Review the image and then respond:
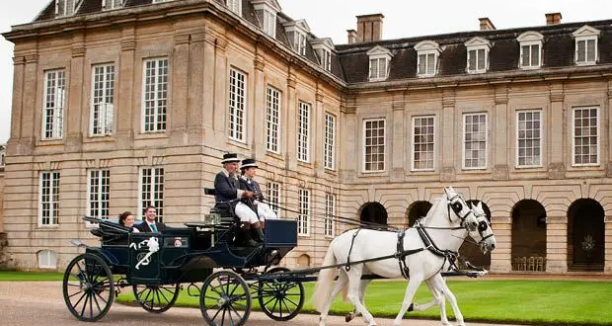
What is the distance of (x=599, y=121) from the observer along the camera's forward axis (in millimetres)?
33239

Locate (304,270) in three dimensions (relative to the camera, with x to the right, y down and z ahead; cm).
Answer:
(-2, 149, 1116)

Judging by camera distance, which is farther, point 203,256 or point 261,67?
point 261,67

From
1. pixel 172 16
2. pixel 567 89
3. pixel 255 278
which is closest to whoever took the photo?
pixel 255 278

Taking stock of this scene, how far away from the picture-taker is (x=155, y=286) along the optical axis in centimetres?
1238

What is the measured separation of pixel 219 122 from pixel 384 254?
49.9 ft

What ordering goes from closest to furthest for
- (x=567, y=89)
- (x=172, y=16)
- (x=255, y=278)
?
(x=255, y=278) → (x=172, y=16) → (x=567, y=89)

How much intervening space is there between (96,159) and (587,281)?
665 inches

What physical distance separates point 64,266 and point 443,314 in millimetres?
18278

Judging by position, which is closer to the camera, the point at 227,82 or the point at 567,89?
the point at 227,82

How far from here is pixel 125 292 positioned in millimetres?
17898

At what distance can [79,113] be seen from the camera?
27.2 metres

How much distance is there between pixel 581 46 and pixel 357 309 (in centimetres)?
2605

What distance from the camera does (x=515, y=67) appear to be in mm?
34757

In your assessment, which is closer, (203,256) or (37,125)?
(203,256)

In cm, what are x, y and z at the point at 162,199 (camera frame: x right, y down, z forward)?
(-460, 115, 2574)

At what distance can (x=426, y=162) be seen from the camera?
3601 cm

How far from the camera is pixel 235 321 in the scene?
12.5 meters

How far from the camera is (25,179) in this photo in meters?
28.0

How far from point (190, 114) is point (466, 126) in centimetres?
1477

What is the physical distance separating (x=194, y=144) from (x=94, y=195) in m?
4.49

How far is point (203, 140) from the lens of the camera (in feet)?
81.4

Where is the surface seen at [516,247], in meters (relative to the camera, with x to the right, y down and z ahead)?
(9.84, 3.94, 37.24)
